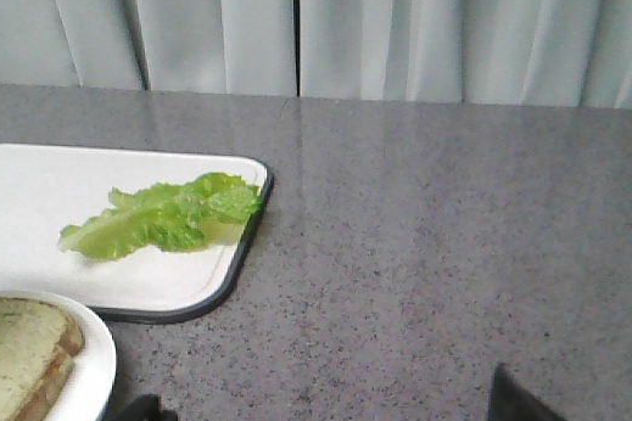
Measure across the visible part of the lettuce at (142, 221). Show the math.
Actual size ≈ 15.2 cm
Opposite edges: (60, 235), (261, 202)
Apparent size = sqrt((261 - 60)^2 + (235 - 202)^2) = 204 px
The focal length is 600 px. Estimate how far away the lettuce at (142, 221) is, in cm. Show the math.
Distance = focal length * actual size / apparent size = 600 * 15.2 / 204 = 44.7 cm
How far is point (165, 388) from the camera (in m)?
0.36
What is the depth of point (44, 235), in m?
0.49
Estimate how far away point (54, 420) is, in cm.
33.4
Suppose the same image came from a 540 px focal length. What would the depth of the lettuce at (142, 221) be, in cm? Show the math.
Distance = focal length * actual size / apparent size = 540 * 15.2 / 204 = 40.2 cm
